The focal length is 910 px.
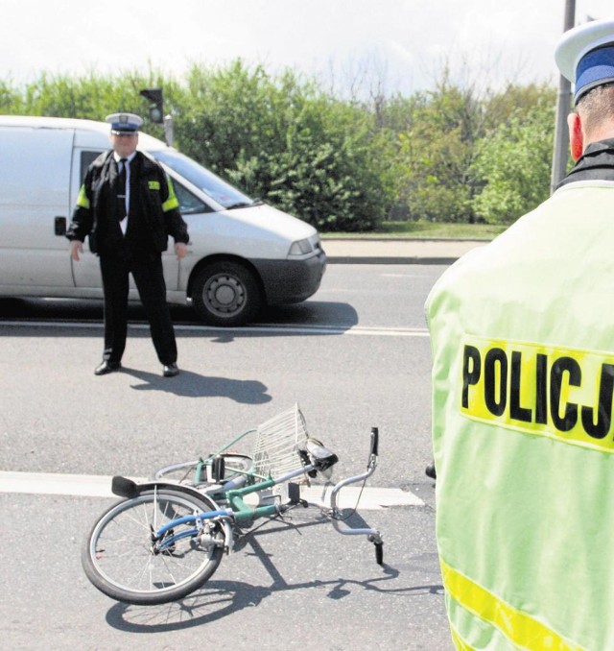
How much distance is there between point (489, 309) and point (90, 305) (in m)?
9.35

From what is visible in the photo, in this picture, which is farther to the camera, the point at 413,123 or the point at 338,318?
the point at 413,123

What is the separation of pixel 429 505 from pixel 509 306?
3.34 metres

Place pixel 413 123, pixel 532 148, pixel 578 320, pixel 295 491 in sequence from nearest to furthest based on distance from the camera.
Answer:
pixel 578 320 < pixel 295 491 < pixel 532 148 < pixel 413 123

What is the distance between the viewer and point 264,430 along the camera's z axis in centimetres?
423

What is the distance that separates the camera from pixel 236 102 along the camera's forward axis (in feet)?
72.6

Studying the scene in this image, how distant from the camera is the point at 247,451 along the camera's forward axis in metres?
5.09

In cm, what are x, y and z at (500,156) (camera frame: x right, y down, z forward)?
(436, -382, 2053)

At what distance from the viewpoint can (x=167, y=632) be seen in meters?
3.31

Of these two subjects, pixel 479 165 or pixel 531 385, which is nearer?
pixel 531 385

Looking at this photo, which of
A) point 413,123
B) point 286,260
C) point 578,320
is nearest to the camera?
point 578,320

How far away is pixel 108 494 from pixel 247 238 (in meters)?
4.70

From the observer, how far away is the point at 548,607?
124 centimetres

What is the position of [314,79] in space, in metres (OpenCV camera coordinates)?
(0.18, -6.05, 22.36)

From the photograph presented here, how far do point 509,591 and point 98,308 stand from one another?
9.13 metres

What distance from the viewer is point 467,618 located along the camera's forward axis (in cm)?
136

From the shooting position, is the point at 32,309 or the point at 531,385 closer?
the point at 531,385

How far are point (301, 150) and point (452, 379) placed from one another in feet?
68.0

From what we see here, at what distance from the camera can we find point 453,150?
1087 inches

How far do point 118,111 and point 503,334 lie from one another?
21.5 meters

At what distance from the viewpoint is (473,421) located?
1304mm

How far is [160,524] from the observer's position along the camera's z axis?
3.61m

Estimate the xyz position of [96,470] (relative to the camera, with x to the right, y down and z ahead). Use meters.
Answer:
(-1.14, 0.79, 4.91)
